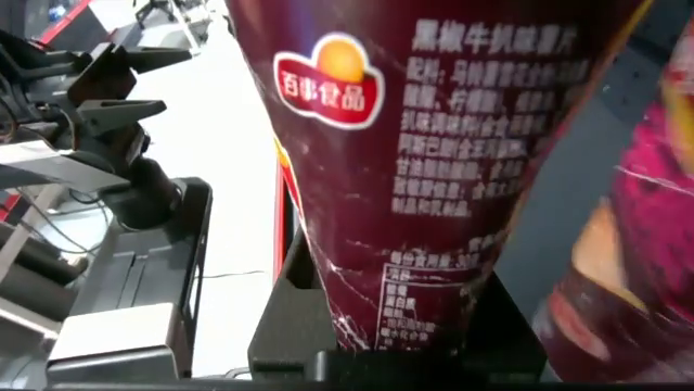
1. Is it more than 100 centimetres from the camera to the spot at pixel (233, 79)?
Yes.
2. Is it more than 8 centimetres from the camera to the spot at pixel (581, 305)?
Yes.
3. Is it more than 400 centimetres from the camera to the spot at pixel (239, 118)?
No.
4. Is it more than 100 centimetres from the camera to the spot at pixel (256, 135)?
Yes.
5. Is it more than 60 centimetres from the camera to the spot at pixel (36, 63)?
No.
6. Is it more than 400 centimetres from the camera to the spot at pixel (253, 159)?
No.
